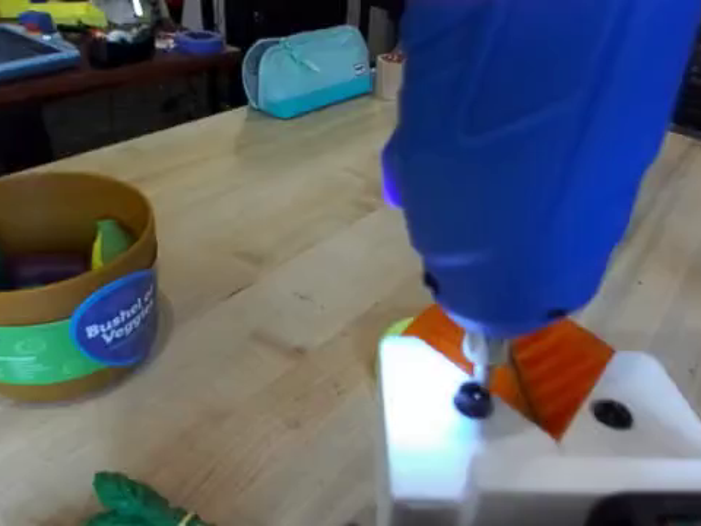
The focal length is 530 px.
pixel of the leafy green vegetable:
x=135, y=501
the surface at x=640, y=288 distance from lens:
46.8 cm
